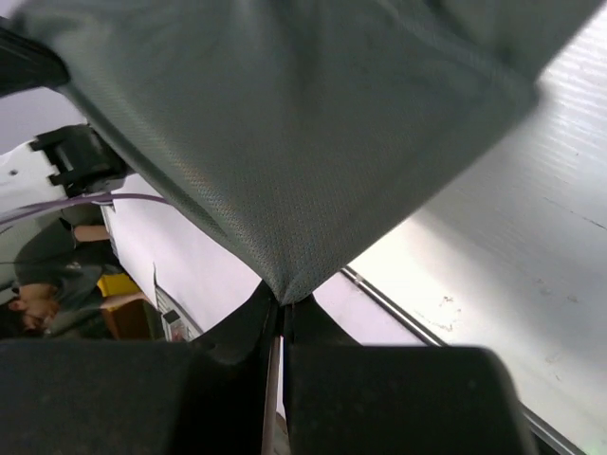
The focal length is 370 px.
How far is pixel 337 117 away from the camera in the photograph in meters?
0.161

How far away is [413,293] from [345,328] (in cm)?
11.5

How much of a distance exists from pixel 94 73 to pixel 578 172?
0.254m

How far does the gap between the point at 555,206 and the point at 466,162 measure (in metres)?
0.081

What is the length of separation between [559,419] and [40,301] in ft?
6.052

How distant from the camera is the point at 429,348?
34 mm

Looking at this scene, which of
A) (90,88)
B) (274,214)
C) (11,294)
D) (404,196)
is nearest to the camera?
(274,214)

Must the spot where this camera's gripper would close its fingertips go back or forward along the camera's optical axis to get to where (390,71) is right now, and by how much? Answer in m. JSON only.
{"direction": "forward", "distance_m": 0.042}

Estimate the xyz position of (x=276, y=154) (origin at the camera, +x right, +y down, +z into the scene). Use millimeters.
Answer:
(-10, -30, 140)

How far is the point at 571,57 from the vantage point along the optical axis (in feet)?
0.608

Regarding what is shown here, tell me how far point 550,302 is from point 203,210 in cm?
23.5

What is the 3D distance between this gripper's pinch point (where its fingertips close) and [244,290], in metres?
0.438

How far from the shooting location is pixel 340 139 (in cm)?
15.1

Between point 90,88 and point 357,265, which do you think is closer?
point 90,88

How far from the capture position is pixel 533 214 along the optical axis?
0.750ft

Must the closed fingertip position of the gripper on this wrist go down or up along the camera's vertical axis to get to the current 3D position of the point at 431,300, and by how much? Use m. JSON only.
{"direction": "down", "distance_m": 0.040}

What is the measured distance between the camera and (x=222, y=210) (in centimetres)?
12.1

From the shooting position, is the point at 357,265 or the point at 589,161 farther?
the point at 357,265

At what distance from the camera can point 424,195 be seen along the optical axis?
15.6 cm

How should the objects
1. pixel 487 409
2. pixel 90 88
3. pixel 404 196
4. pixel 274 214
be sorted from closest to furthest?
pixel 487 409, pixel 274 214, pixel 404 196, pixel 90 88

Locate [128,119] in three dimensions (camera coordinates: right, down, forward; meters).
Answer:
(-0.074, -0.048, 0.155)

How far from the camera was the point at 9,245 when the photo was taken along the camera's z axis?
1.496 metres

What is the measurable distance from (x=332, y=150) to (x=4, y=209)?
462 millimetres

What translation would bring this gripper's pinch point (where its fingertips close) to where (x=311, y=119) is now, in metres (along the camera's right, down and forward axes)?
(0.010, -0.064, 0.007)

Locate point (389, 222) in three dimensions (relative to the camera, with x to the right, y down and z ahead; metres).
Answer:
(0.032, -0.004, 0.138)

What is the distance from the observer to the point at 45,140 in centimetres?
44.3
